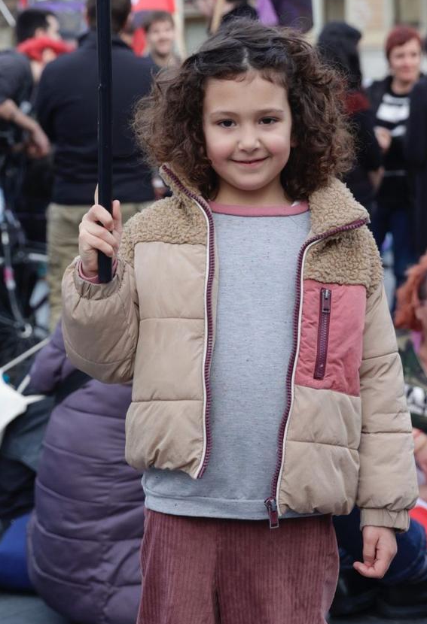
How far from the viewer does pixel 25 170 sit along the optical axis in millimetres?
7425

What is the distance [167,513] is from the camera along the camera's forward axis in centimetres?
267

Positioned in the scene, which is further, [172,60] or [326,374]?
[172,60]

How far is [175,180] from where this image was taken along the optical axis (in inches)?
107

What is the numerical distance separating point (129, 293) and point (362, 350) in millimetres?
435

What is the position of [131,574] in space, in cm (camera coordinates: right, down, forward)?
(-22, 72, 410)

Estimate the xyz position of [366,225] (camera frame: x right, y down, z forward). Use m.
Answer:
(0.29, -0.16, 2.79)

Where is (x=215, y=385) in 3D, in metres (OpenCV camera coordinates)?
(0.00, 0.13, 2.62)

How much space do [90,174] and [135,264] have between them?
3.81 meters

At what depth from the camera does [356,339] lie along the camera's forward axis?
263 centimetres

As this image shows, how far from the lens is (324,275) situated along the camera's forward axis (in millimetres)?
2628

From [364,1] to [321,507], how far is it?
140ft

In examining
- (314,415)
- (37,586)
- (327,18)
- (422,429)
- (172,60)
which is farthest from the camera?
(327,18)

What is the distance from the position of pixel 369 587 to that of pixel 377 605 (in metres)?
0.09

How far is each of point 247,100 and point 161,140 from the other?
0.20 m

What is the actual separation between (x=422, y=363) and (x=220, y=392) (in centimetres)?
265

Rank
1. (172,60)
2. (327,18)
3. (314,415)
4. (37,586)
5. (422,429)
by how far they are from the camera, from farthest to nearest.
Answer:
1. (327,18)
2. (172,60)
3. (422,429)
4. (37,586)
5. (314,415)

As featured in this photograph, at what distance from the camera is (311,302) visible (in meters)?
2.61

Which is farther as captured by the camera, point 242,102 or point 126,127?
point 126,127

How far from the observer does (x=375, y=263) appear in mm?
2724

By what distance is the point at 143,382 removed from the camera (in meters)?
2.63

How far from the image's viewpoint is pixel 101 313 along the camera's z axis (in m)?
2.55

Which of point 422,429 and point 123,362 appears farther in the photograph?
point 422,429
